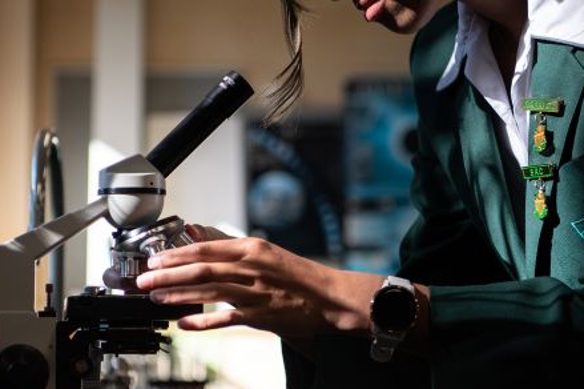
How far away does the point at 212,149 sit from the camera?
651 centimetres

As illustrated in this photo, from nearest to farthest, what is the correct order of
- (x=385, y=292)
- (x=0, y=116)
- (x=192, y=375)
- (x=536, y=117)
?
(x=385, y=292), (x=536, y=117), (x=192, y=375), (x=0, y=116)

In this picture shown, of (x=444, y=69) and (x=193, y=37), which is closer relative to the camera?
(x=444, y=69)

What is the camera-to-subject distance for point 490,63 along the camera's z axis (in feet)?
4.69

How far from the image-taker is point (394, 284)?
103 cm

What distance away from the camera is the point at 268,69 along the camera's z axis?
263 inches

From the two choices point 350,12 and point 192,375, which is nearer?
point 192,375

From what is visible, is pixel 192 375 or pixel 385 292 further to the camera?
pixel 192 375

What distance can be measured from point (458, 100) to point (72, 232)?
521 millimetres

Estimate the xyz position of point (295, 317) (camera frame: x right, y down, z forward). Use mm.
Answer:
(3, 99, 1037)

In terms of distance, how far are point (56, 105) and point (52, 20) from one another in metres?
0.44

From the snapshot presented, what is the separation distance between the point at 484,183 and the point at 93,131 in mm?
5196

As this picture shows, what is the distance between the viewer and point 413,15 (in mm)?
1303

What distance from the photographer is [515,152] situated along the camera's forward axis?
138 centimetres

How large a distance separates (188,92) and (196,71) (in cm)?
12

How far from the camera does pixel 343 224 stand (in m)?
6.46

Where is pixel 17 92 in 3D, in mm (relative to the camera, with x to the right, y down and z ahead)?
(-1364, -507, 6425)

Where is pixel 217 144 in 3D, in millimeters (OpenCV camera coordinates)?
(-378, -253, 6530)

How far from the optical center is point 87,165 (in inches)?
258

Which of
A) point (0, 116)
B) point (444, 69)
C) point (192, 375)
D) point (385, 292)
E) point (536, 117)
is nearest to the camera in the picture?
point (385, 292)

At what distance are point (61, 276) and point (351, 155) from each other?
15.1 ft

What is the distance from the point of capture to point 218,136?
6.56 m

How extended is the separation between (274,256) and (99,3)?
5635 millimetres
